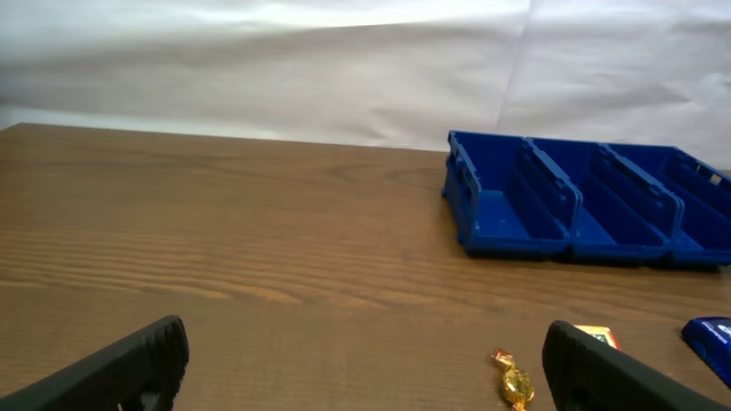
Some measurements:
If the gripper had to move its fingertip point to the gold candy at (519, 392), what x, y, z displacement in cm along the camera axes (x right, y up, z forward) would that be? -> (11.0, -9.1, 15.5)
